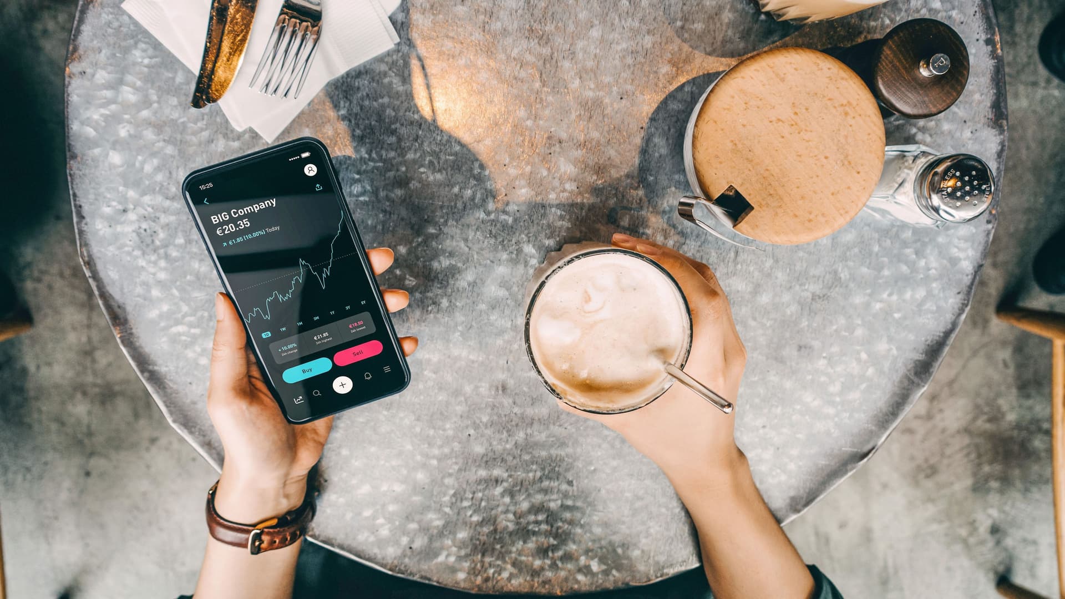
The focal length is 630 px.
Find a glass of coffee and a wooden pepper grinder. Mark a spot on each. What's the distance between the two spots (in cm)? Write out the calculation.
Glass of coffee: pixel (610, 331), depth ≈ 33.3 cm
Wooden pepper grinder: pixel (912, 67), depth ≈ 32.6 cm
Offset in the image plane ≈ 20.8 cm
Depth offset = 33.3 − 32.6 = 0.7 cm
Total distance = √(offset in the image plane² + depth offset²) = √(20.8² + 0.7²) = 20.8 cm
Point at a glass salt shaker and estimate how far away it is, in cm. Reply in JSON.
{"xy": [932, 187], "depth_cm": 31.7}
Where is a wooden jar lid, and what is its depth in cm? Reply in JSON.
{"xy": [791, 144], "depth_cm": 32.9}
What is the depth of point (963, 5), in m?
0.38
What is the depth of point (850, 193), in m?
0.33
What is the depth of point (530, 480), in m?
0.41
